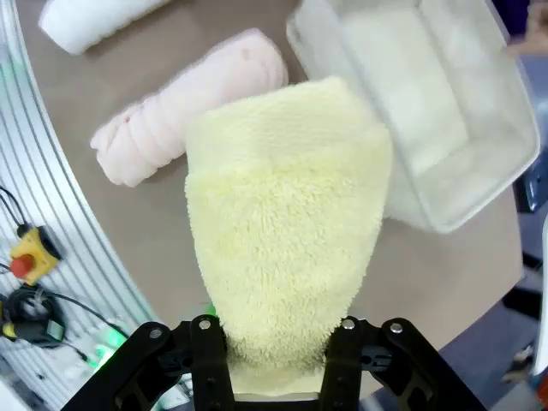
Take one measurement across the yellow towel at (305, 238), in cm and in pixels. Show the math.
Physical span ≈ 6.4 cm
Opposite edges: (197, 259), (381, 224)
Apparent span = √((381 − 197)² + (259 − 224)²) = 187 px
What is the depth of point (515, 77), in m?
0.273
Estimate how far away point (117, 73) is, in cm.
31.4
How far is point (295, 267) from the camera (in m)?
0.095
